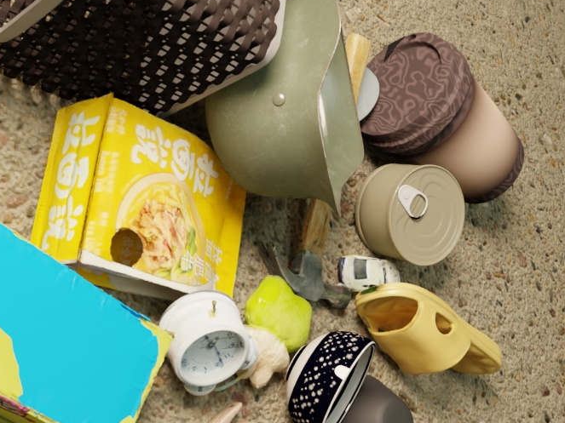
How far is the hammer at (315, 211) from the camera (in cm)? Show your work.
Edge pixels: (353, 32), (332, 308)
Actual size across the view ≈ 33.2 cm
Size in the image = sqrt((353 - 332)^2 + (308 - 32)^2) = 277 px
Focal length ≈ 780 px
Depth = focal length * actual size / size in the image = 780 * 33.2 / 277 = 93.5 cm
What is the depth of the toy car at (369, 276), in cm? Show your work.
Edge pixels: (338, 277), (398, 270)
Actual size across the view ≈ 7.6 cm
Size in the image = sqrt((398 - 338)^2 + (277 - 270)^2) = 60 px
Depth = focal length * actual size / size in the image = 780 * 7.6 / 60 = 98.8 cm
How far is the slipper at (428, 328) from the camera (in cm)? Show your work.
Edge pixels: (375, 287), (484, 374)
Actual size across the view ≈ 17.4 cm
Size in the image = sqrt((484 - 375)^2 + (374 - 287)^2) = 139 px
Depth = focal length * actual size / size in the image = 780 * 17.4 / 139 = 97.6 cm
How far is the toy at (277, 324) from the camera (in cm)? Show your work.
Edge pixels: (266, 276), (266, 384)
Actual size across the view ≈ 11.6 cm
Size in the image = 384 - 276 = 108 px
Depth = focal length * actual size / size in the image = 780 * 11.6 / 108 = 83.8 cm
